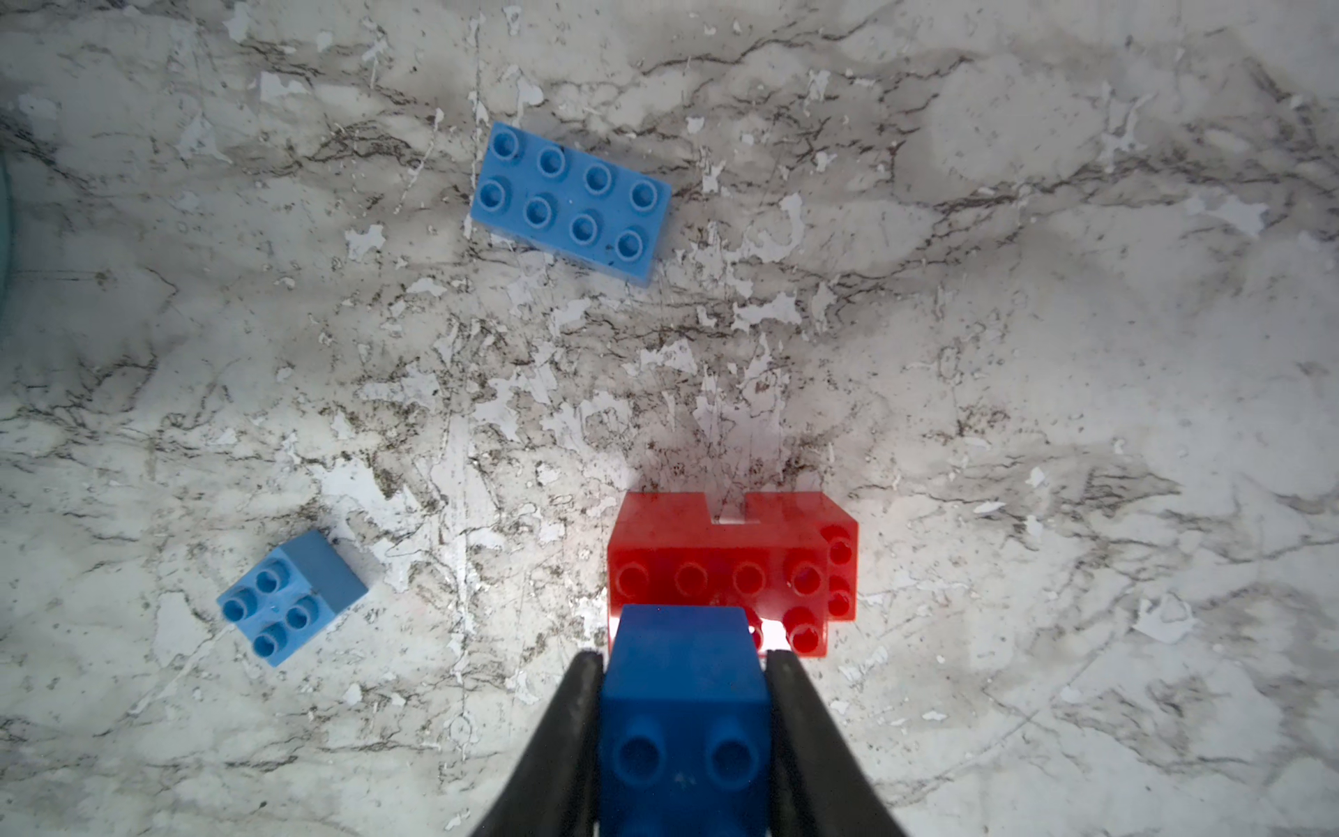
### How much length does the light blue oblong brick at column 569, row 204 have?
Roughly 6.4 cm.

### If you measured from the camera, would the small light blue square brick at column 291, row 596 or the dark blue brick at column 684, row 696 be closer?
The dark blue brick.

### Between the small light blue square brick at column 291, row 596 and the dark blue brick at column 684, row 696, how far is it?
Roughly 17.3 cm.

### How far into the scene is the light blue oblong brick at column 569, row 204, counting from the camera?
Roughly 16.1 cm.

